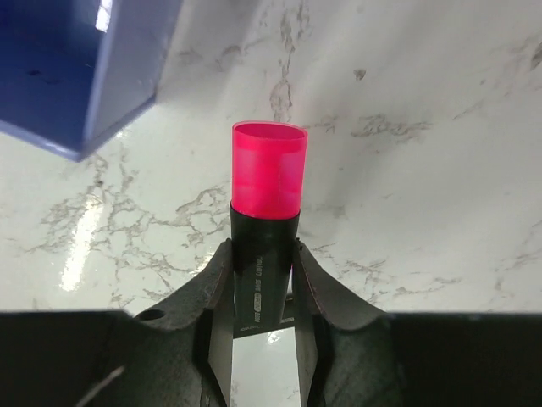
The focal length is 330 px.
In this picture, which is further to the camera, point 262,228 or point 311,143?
point 311,143

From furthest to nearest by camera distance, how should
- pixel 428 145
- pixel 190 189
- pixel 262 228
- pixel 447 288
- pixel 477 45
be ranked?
pixel 447 288 → pixel 190 189 → pixel 428 145 → pixel 477 45 → pixel 262 228

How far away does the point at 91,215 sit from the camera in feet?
0.694

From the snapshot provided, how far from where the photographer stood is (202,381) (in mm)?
65

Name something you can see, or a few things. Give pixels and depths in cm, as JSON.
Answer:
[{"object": "pink-ended highlighter", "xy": [268, 174], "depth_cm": 11.2}]

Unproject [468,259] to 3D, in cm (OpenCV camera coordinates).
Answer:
(12.6, 3.5, 20.8)

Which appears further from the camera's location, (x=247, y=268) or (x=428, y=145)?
(x=428, y=145)

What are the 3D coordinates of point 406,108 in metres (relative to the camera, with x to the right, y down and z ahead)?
(0.069, -0.048, 0.165)

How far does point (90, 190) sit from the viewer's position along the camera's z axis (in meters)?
0.202

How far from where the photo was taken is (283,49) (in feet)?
0.513

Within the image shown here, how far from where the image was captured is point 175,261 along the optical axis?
0.740 ft

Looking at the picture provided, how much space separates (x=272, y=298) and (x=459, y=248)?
5.20 inches

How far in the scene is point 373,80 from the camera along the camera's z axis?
0.160 metres

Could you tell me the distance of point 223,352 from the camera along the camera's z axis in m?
0.091

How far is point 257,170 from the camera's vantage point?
0.366 feet

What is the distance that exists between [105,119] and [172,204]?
0.093 metres

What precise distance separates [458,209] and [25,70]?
22.3 cm

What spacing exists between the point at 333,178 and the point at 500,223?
0.104 metres
